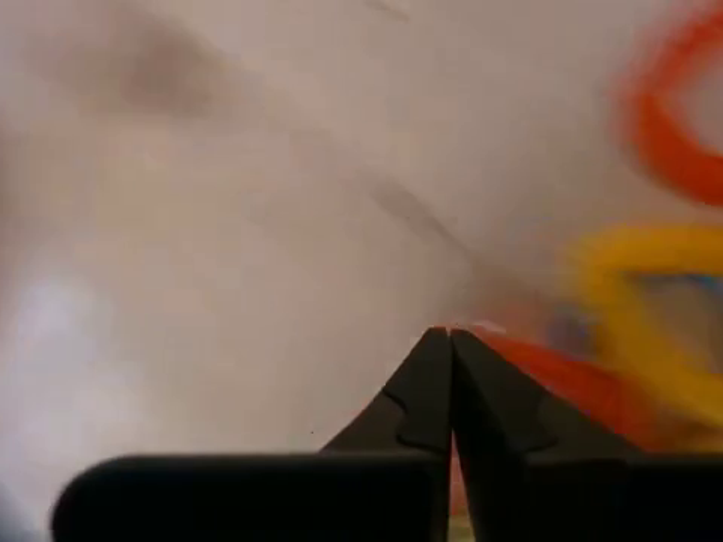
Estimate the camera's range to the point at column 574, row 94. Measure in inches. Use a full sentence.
The point at column 574, row 94 appears at a camera distance of 4.2 inches.

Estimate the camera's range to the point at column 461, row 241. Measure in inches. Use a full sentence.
The point at column 461, row 241 appears at a camera distance of 4.9 inches.

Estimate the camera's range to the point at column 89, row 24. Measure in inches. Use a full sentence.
The point at column 89, row 24 appears at a camera distance of 6.5 inches.

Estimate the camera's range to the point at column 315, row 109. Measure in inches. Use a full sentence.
The point at column 315, row 109 appears at a camera distance of 5.4 inches.

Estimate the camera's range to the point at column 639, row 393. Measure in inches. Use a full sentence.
The point at column 639, row 393 appears at a camera distance of 4.3 inches.

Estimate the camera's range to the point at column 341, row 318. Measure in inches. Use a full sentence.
The point at column 341, row 318 appears at a camera distance of 5.7 inches.

